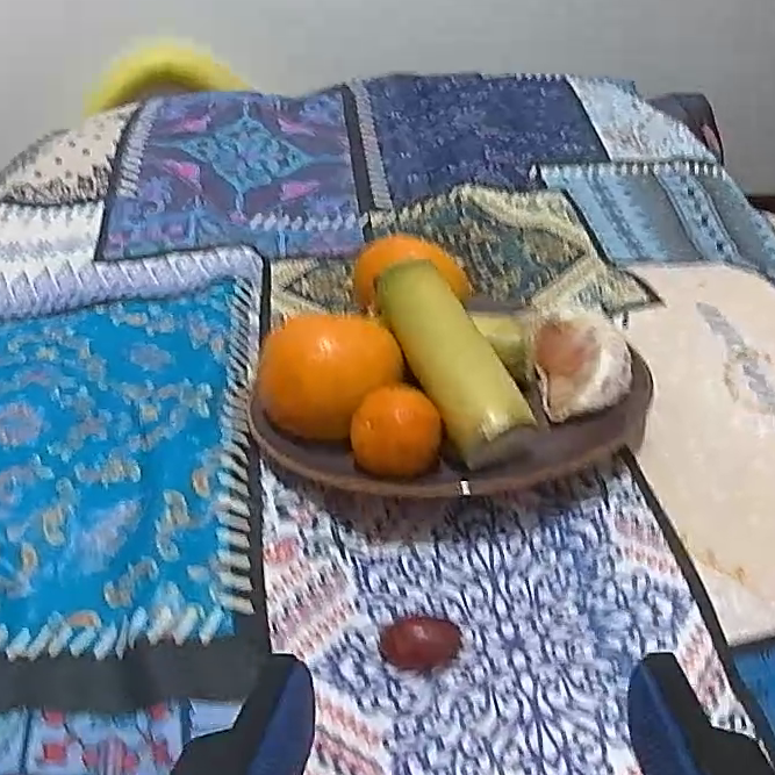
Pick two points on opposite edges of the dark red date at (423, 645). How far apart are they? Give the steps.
Actual size: about 3.0 cm
Opposite edges: (379, 645), (463, 645)
Size in pixels = 463 - 379 = 84 px
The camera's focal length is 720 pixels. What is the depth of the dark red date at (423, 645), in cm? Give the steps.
Distance = focal length * actual size / size in pixels = 720 * 3.0 / 84 = 25.7 cm
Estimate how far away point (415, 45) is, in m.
1.202
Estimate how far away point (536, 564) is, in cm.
28.5
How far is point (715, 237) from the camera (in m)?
0.524
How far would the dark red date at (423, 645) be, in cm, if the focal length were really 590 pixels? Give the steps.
Distance = focal length * actual size / size in pixels = 590 * 3.0 / 84 = 21.1 cm
